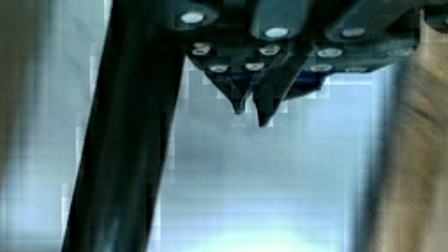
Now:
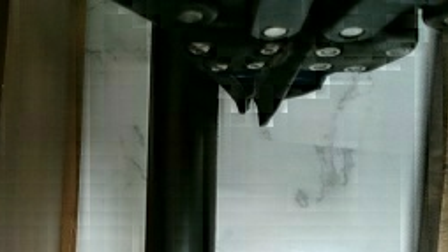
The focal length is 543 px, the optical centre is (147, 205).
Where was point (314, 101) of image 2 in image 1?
hidden
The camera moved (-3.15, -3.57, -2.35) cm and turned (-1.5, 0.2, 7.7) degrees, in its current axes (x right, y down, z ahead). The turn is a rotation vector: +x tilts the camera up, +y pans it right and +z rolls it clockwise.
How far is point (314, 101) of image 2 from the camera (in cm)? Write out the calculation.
Same point in image 1: hidden, so can't triangulate
Depth ≈ 24.5 cm
